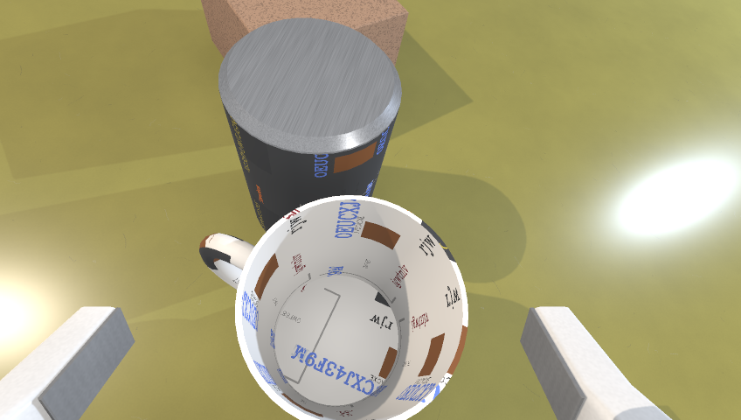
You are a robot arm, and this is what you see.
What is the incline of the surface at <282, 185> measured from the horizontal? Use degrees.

90°.

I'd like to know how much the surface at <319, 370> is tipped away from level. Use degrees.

0°.

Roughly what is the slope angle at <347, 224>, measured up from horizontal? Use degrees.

90°.

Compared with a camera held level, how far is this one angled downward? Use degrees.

61°.

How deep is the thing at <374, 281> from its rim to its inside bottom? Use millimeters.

91 millimetres.

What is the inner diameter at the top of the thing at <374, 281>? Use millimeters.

74 millimetres.

